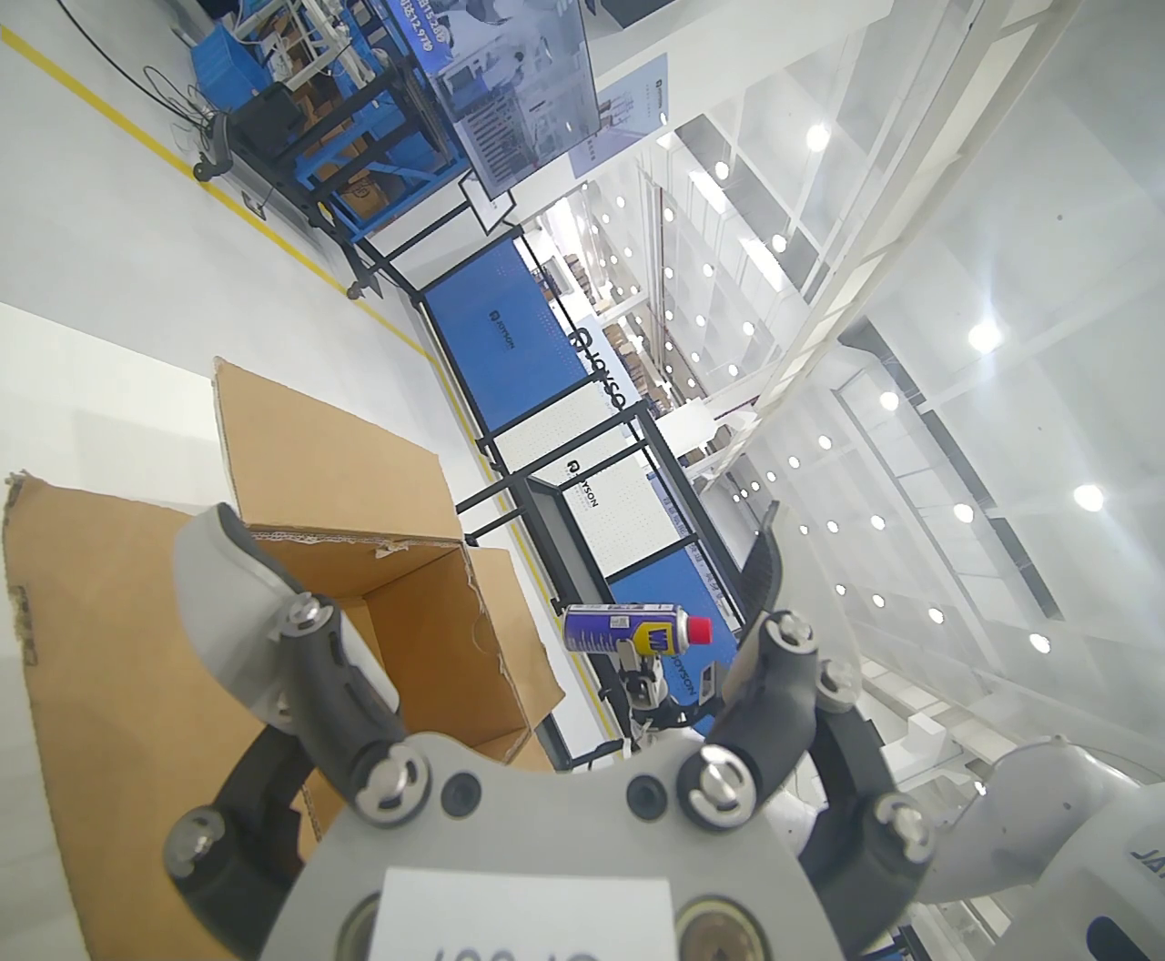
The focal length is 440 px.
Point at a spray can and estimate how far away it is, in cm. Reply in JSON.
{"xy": [592, 629], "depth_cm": 58.4}
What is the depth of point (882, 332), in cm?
457.7
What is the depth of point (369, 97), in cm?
200.6
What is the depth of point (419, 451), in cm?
51.9
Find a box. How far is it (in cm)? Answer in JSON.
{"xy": [139, 739], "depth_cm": 14.7}
